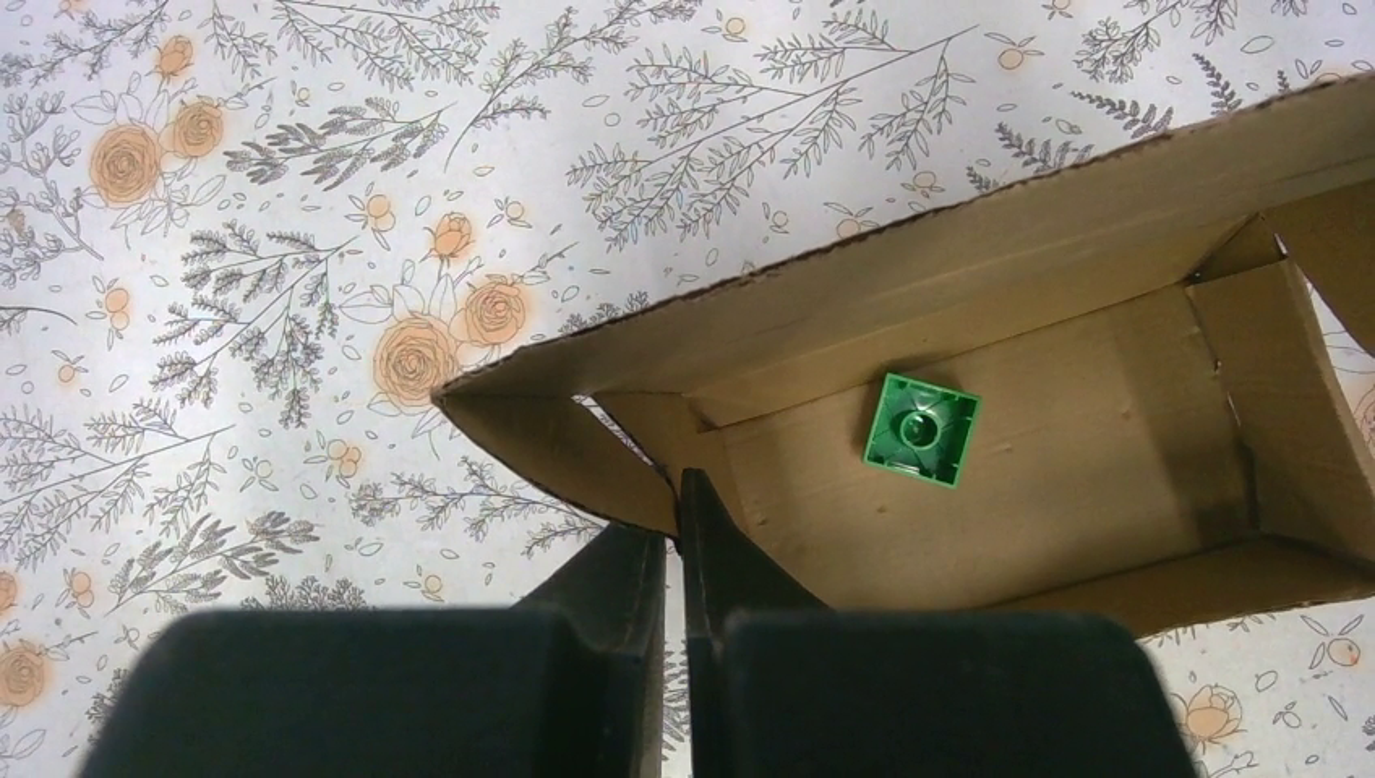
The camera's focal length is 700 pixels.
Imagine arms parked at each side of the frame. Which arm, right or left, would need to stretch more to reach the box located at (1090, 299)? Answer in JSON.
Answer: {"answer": "left"}
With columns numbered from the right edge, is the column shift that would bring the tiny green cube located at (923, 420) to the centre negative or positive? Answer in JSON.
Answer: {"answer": "positive"}
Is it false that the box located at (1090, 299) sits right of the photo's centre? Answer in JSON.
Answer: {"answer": "no"}
